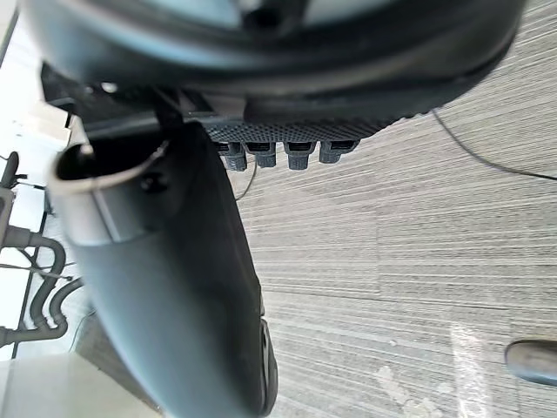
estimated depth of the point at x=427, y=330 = 21.9 inches.
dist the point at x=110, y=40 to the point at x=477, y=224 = 26.0 inches.
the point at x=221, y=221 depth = 2.3 inches.
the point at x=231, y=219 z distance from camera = 2.5 inches.
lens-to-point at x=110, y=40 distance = 1.7 inches.
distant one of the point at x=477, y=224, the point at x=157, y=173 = The point at x=477, y=224.
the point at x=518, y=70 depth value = 21.9 inches.
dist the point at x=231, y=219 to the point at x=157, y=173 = 0.8 inches.
